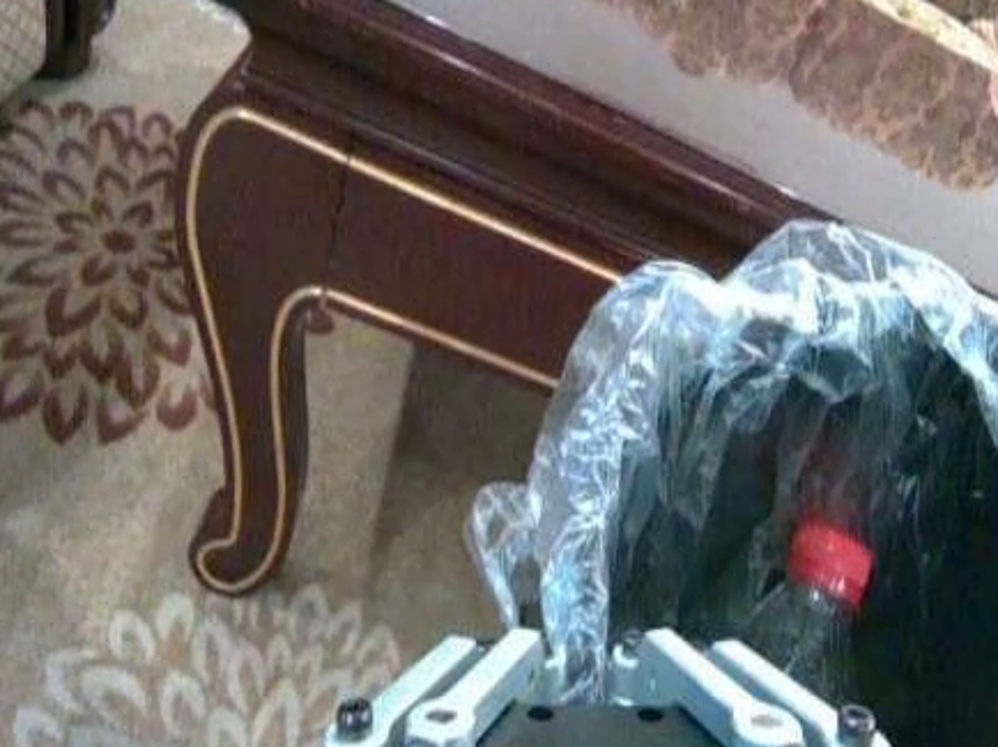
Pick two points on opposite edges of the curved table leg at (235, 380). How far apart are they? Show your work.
True span ≈ 38.8 cm
Edge pixels: (208, 587), (268, 129)
Span in the image = √((268 − 208)² + (587 − 129)²) = 462 px
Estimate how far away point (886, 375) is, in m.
0.24
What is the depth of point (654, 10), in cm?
70.3
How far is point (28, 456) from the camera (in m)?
0.77
